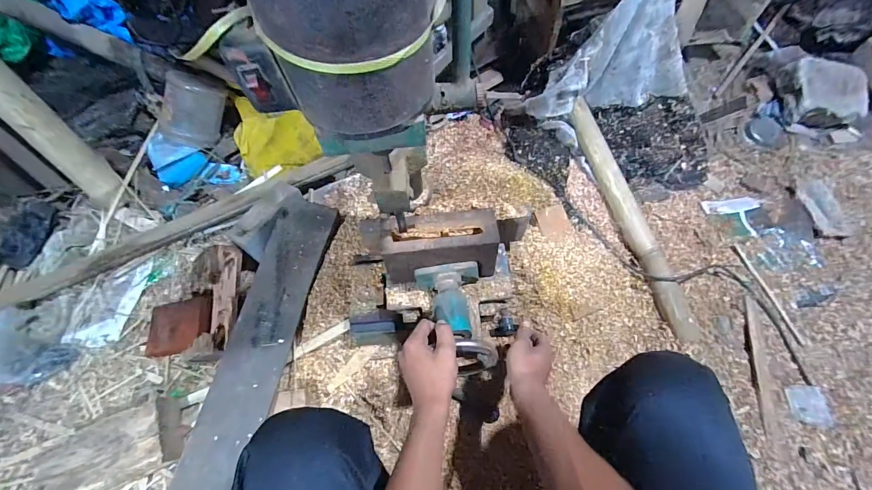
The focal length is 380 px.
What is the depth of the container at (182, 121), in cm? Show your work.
Edge pixels: (199, 74), (173, 187)
Real size ≈ 31.4 cm
Size in pixels = √((199 - 173)² + (187 - 74)²) = 116 px
Distance from the camera = focal length · real size / size in pixels = 380 · 31.4 / 116 = 102.9 cm
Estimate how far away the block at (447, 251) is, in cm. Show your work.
Edge pixels: (379, 252), (500, 241)
Real size ≈ 19.6 cm
Size in pixels = √((500 - 379)² + (252 - 241)²) = 121 px
Distance from the camera = focal length · real size / size in pixels = 380 · 19.6 / 121 = 61.6 cm
